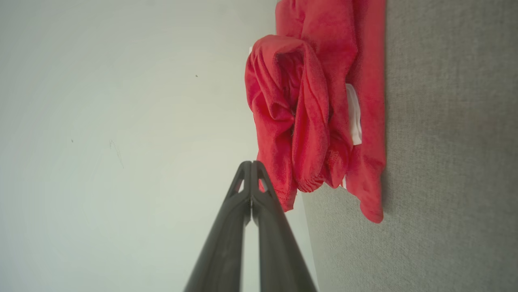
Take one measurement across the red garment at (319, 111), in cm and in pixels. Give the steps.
True size ≈ 12.8 cm
Edge pixels: (252, 111), (383, 111)
Apparent size = 383 - 252 = 131 px
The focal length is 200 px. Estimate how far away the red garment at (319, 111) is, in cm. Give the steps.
Distance = focal length · true size / apparent size = 200 · 12.8 / 131 = 19.5 cm
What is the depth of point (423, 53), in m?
0.139
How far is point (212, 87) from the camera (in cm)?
54.7
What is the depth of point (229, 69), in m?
0.539
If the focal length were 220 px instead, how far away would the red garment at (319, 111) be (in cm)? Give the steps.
Distance = focal length · true size / apparent size = 220 · 12.8 / 131 = 21.5 cm
